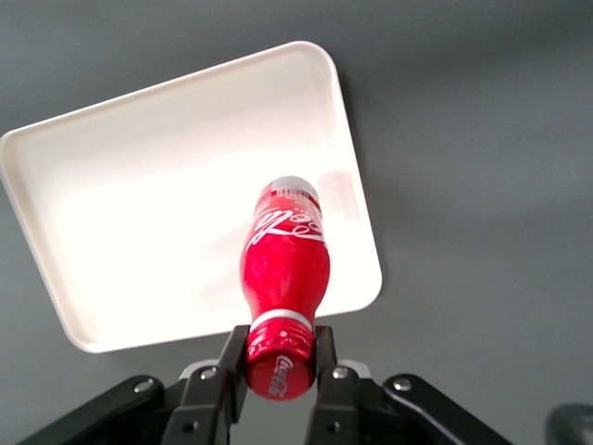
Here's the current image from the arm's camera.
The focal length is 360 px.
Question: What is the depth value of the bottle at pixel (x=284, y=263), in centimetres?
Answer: roughly 15.8 centimetres

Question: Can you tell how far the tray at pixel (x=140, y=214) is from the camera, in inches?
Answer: roughly 15.2 inches

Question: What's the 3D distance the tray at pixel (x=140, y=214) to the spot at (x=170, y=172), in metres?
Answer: roughly 0.059 metres

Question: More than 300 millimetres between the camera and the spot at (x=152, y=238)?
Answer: yes

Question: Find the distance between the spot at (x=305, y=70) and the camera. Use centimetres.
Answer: roughly 33.4 centimetres

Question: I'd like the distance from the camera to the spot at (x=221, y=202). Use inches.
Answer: roughly 14.6 inches

